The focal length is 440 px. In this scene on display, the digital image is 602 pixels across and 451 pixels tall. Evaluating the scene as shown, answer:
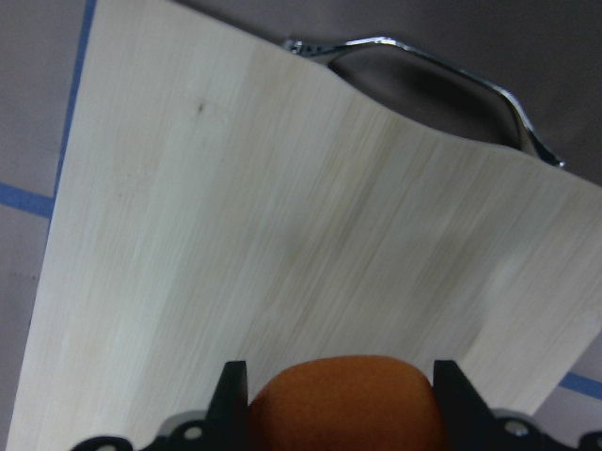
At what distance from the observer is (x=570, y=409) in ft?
0.830

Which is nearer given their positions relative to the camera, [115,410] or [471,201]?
[471,201]

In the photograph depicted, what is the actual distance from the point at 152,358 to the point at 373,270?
0.388 ft

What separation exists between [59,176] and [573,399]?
0.299 metres

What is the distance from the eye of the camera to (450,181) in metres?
0.193

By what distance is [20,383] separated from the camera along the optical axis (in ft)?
0.744

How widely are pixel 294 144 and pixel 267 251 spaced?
0.052m

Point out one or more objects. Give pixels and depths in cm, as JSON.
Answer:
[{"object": "orange", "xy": [344, 402], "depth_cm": 13.4}]

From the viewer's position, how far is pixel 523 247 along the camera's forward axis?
20.4cm

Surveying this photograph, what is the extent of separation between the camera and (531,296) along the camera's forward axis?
212 mm

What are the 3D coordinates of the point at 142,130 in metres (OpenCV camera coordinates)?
(-0.071, -0.041, 0.189)

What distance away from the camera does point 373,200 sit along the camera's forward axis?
19.8cm

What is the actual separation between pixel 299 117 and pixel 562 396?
215 millimetres

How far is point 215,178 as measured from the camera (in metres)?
0.197

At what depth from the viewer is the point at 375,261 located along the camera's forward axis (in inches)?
7.95

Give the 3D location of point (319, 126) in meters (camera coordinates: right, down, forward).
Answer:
(0.006, -0.042, 0.186)

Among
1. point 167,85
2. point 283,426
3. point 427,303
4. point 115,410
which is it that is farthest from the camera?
point 115,410
